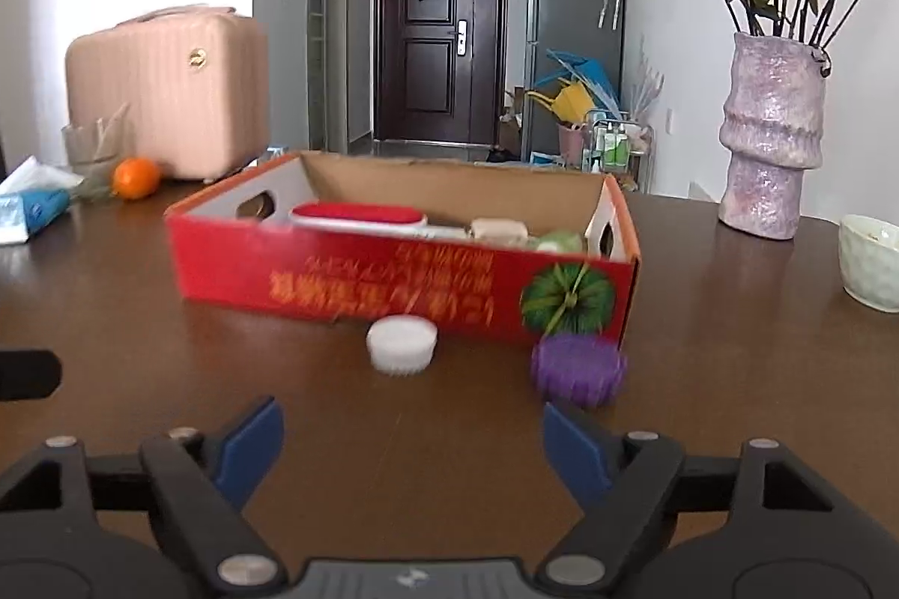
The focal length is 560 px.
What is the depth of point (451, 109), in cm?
486.2
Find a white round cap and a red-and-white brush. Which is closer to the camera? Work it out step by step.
White round cap: at (402, 344), depth ≈ 32.8 cm
Red-and-white brush: at (356, 214), depth ≈ 51.1 cm
Comparison: 32.8 < 51.1
Closer to the camera: white round cap
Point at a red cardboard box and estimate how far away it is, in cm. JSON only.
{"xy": [398, 275], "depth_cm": 34.9}
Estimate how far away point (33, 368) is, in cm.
16.2
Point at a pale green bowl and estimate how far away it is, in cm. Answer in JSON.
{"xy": [885, 263], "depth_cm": 37.7}
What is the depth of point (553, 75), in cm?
283.4
